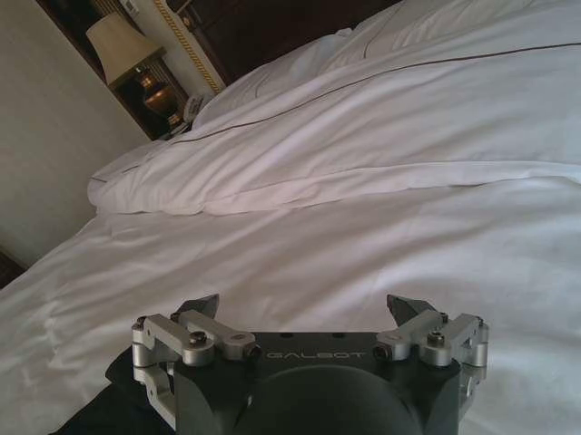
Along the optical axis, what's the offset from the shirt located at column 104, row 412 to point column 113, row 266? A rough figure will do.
34 centimeters
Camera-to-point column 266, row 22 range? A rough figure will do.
161 centimeters
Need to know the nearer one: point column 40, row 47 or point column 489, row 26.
point column 489, row 26
